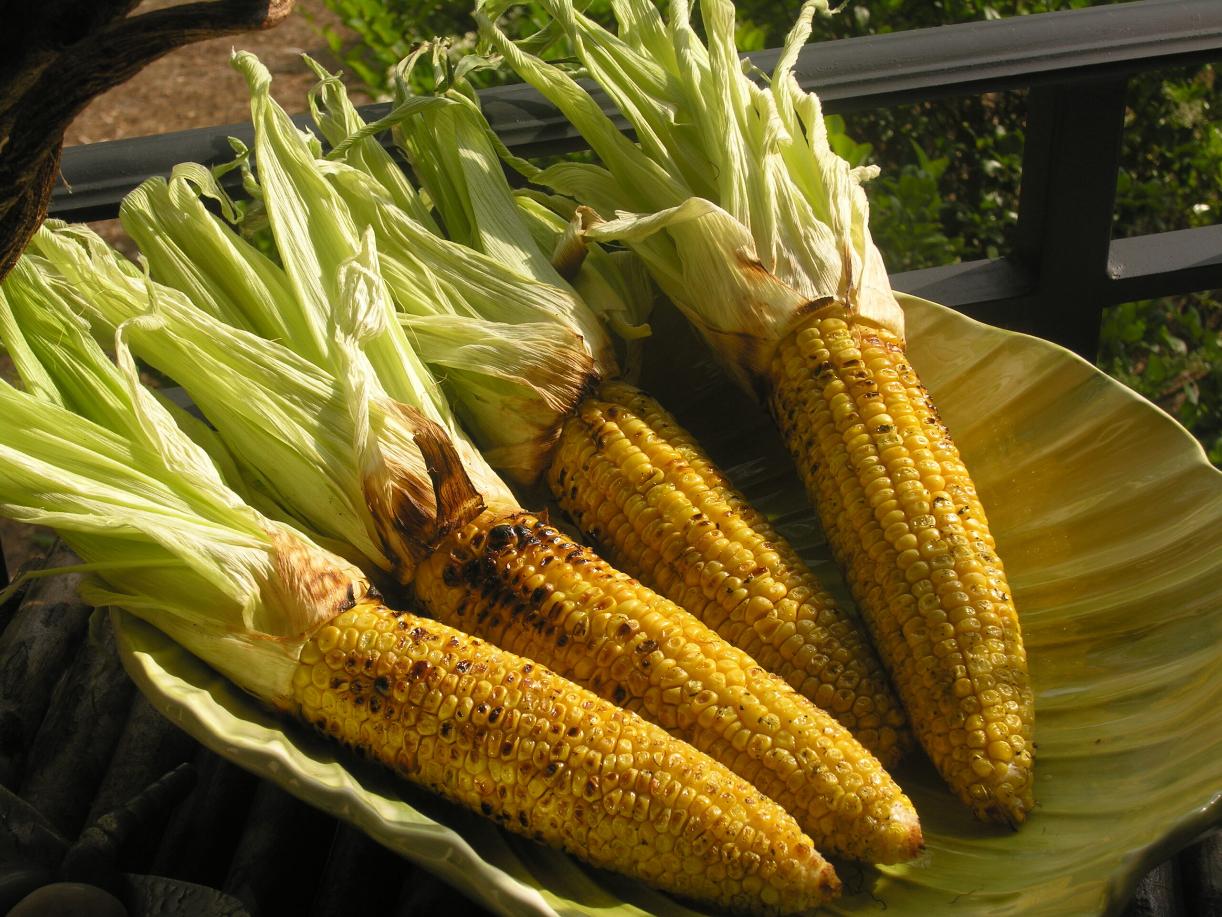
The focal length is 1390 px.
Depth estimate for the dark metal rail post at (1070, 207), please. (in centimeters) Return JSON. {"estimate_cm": 69.1}
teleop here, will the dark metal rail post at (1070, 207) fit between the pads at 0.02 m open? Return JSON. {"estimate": false}
